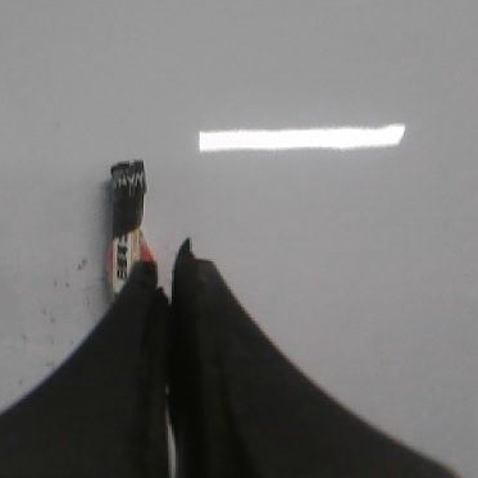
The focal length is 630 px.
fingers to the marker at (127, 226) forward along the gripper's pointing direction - 9 in
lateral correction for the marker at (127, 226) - left
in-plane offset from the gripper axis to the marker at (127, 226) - left: 1 in / down: 4 in
